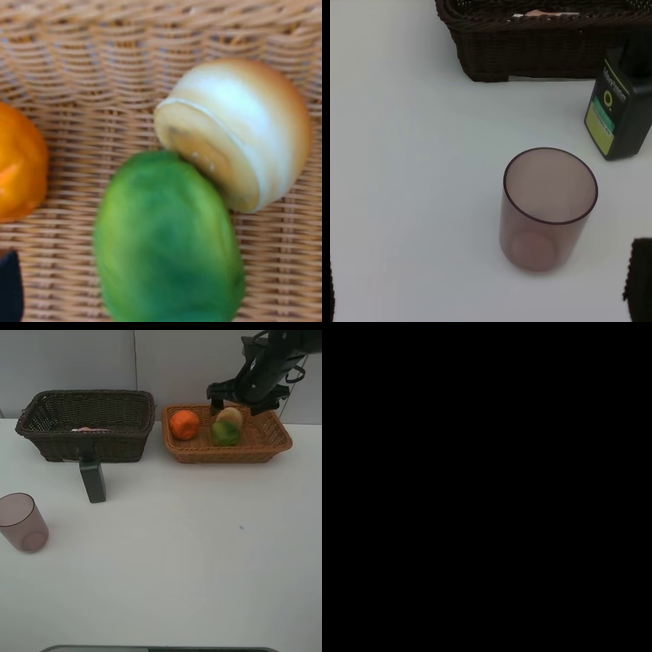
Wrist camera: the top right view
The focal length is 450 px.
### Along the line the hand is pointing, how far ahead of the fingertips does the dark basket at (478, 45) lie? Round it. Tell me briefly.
0.38 m or so.

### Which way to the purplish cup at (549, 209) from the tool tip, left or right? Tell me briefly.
Looks like right.

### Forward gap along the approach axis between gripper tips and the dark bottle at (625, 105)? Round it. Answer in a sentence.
It's 0.28 m.

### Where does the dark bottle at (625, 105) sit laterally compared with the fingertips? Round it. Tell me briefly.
Roughly 0.14 m right.

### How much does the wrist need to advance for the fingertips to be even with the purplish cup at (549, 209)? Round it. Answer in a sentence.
The purplish cup at (549, 209) is 0.24 m ahead.

